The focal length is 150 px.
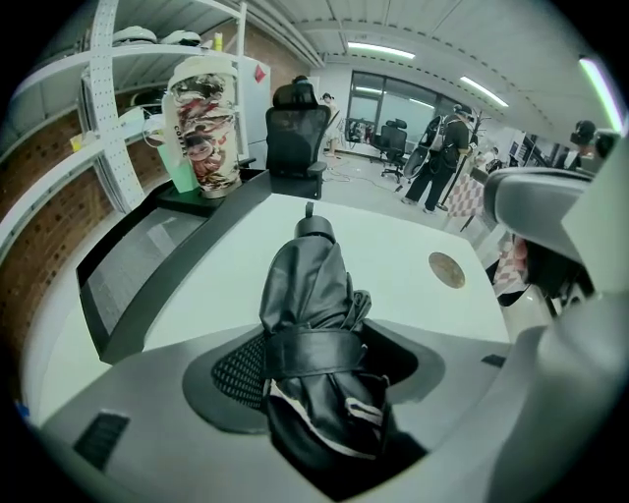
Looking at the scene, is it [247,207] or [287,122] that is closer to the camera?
[247,207]

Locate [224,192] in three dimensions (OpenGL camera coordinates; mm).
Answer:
(-134, 85, -189)

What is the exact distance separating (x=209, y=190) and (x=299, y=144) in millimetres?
1049

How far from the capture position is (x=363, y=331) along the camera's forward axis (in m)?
0.09

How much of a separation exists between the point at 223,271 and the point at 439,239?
0.30 m

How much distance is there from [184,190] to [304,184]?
874mm

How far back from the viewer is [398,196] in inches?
86.56

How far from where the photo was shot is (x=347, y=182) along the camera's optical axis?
7.836ft

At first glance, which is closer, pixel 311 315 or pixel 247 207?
pixel 311 315

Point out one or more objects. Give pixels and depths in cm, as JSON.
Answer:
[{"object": "umbrella", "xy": [307, 286], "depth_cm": 8.9}]

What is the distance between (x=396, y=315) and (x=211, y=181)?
0.27 metres

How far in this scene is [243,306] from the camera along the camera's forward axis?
4.46 inches

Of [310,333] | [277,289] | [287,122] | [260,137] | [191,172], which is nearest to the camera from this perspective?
[310,333]

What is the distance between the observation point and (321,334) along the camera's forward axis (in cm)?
7.1

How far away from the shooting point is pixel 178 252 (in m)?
0.11

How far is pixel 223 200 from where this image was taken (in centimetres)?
15.0

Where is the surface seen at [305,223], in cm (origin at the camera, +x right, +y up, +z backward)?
(-1.0, 2.4, -13.1)

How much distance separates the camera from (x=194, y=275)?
0.13m
